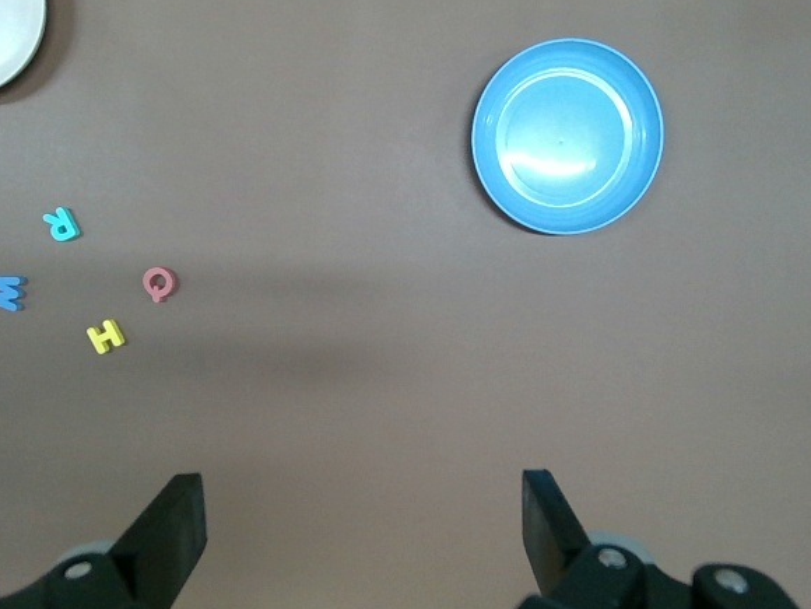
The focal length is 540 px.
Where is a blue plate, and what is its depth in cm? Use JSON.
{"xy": [567, 125], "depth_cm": 57.0}
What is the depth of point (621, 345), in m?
0.600
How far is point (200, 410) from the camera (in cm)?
61.2
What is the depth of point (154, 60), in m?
0.569
